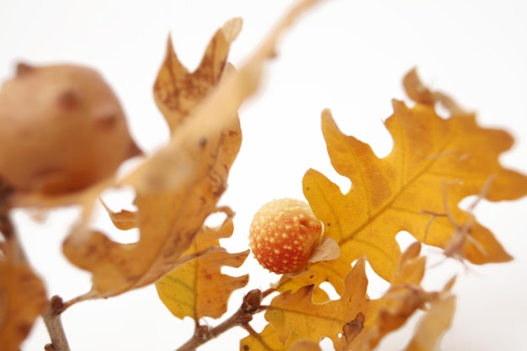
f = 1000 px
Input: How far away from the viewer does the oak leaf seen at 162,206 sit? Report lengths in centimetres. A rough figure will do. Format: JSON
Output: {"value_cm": 20}
